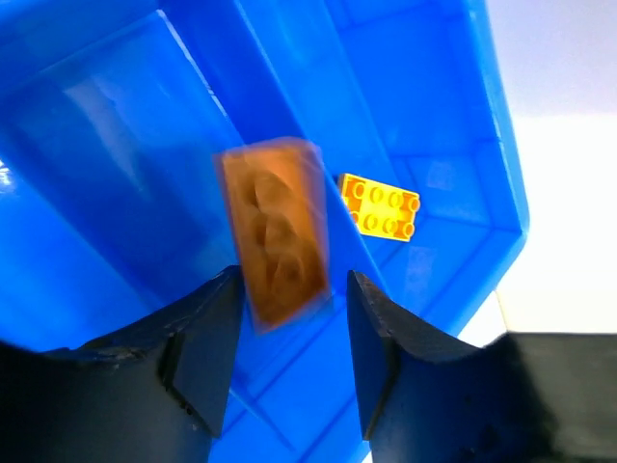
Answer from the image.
If the rule is 'grab the yellow lego near (382, 209) unless it is closer to the camera than the brown lego near (273, 180)', should the yellow lego near (382, 209) be grabbed? Answer: yes
Panning a tight window horizontally from the brown lego near (273, 180) toward the yellow lego near (382, 209): is that a pan to the right or left? Answer: right
If the brown lego near (273, 180) were moved halfway toward the yellow lego near (382, 209), would it then be left of the yellow lego near (382, 209) in the camera's view? Answer: yes
